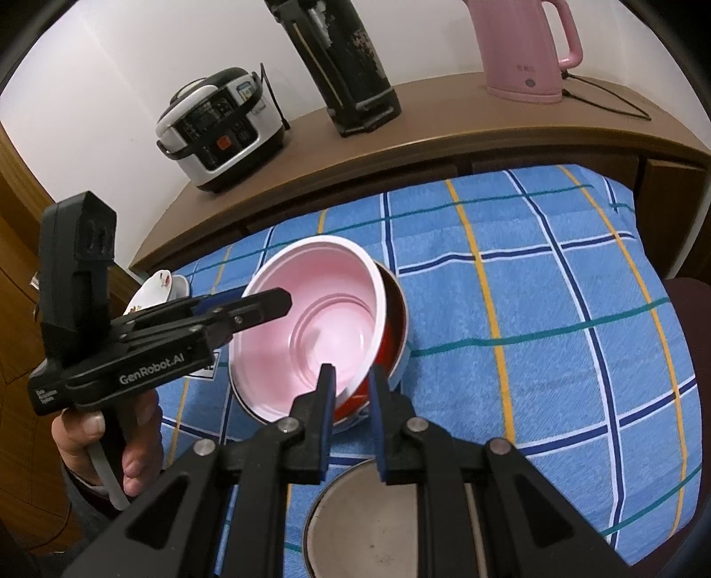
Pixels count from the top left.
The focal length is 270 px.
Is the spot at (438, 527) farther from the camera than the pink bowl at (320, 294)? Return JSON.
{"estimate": false}
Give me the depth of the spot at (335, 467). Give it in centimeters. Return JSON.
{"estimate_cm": 16.7}
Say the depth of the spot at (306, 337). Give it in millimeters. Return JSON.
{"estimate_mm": 203}
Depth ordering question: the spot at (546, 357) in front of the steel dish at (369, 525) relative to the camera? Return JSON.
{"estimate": false}
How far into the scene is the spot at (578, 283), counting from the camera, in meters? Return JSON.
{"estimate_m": 0.161}
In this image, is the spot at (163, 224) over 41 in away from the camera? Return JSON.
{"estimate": false}
